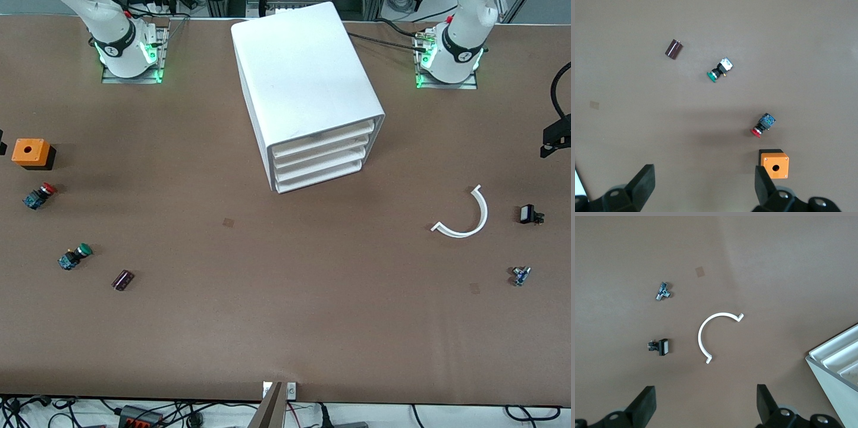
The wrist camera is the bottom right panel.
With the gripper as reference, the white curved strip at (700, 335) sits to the left.
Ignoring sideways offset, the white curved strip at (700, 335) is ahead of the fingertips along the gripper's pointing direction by 39.6 cm.
